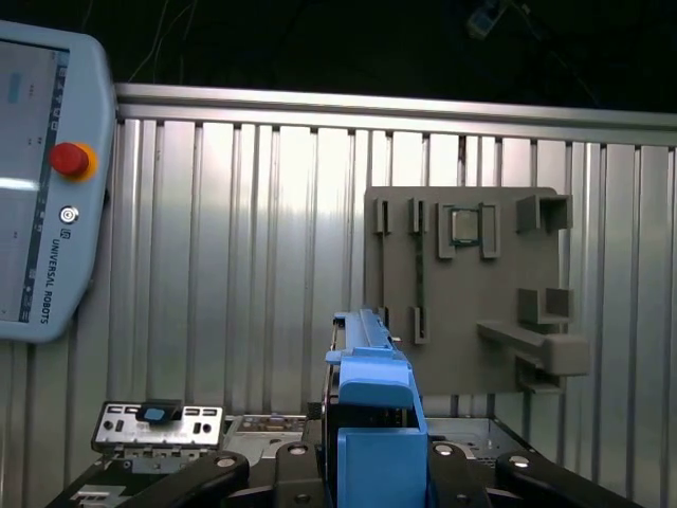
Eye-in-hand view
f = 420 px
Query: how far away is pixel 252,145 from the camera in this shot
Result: 43.5 cm.
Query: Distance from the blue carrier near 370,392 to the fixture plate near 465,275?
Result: 35.8 cm.
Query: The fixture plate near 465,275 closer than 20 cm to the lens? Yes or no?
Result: No.
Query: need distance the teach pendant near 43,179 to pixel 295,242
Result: 24.6 cm.
